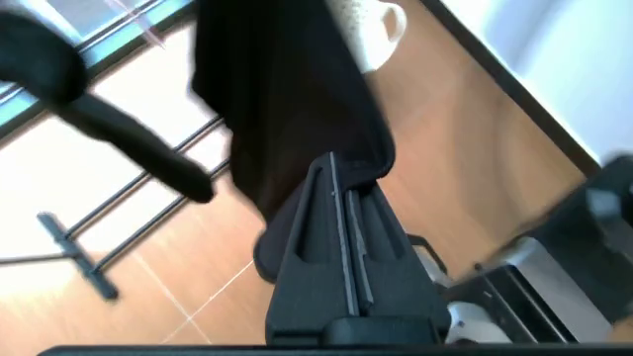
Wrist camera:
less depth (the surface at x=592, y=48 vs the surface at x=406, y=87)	The surface at x=592, y=48
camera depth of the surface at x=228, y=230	1.2 metres
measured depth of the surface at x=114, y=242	1.2 metres
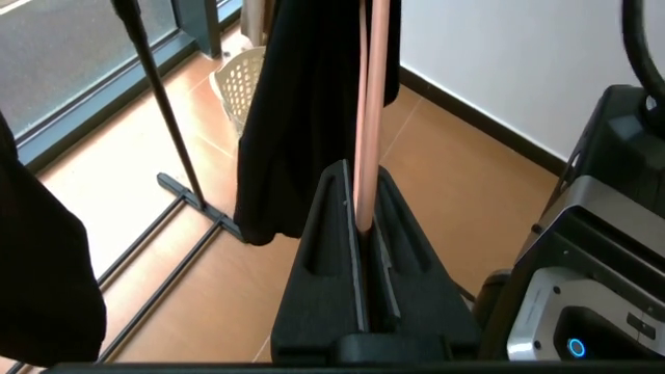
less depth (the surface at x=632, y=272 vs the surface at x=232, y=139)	The surface at x=632, y=272
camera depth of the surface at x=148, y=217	1.1 metres
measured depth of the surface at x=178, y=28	1.5 metres
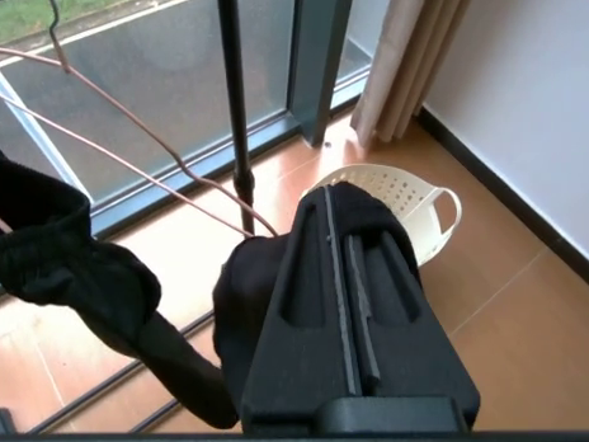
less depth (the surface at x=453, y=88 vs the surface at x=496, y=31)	The surface at x=496, y=31
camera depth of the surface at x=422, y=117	1.7 metres
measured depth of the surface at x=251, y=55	1.4 metres
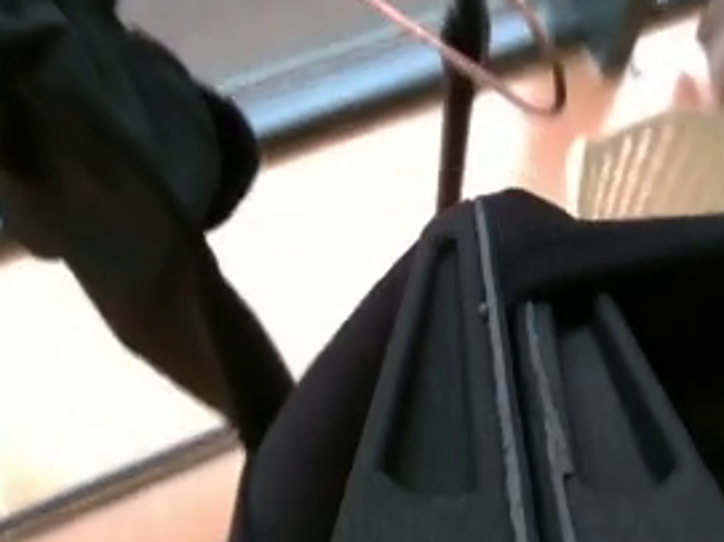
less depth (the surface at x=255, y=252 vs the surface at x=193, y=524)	The surface at x=193, y=524
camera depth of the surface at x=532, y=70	1.6 metres
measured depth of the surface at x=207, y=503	1.2 metres
